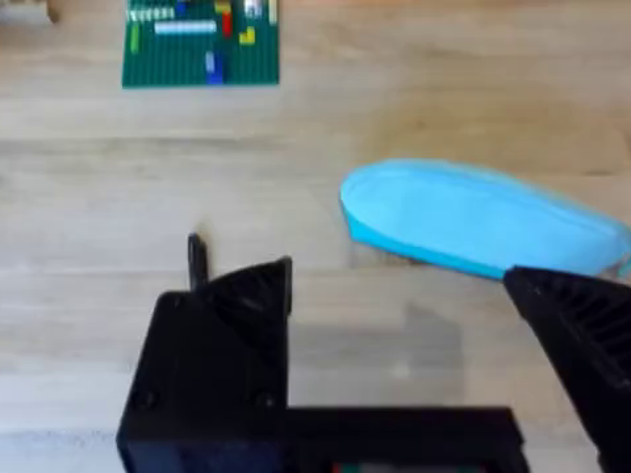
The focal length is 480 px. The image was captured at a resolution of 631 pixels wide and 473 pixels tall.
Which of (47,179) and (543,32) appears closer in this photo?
(47,179)

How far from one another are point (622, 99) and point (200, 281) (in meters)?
0.461

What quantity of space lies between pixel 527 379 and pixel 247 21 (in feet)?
1.455

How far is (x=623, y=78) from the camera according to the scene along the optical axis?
1.688 feet

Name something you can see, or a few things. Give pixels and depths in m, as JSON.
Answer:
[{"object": "bag", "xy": [480, 224], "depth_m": 0.390}]

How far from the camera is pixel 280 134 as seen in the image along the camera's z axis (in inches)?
18.86

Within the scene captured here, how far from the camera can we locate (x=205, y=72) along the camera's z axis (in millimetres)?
483

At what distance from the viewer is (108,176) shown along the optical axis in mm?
459

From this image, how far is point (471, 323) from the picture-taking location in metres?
0.438

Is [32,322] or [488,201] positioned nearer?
[488,201]

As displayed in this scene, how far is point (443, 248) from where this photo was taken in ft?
1.373

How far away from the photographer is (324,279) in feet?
1.449

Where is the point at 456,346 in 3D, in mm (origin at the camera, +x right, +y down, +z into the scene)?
(125, 98, 432)

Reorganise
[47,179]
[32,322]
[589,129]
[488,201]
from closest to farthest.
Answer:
[488,201] → [32,322] → [47,179] → [589,129]

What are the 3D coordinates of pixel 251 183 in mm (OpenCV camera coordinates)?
(-62, -52, 464)

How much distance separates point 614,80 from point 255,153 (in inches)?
14.87

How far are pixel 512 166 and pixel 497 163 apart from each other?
14mm

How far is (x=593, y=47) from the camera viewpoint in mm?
523
